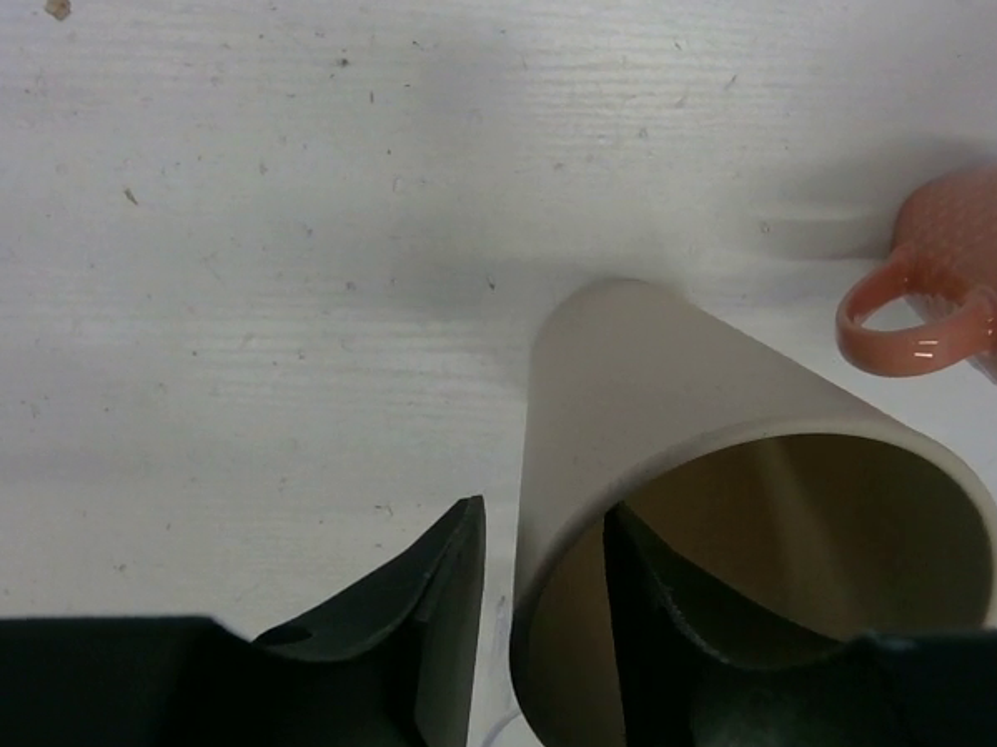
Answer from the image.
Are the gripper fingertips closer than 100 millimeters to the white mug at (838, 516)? Yes
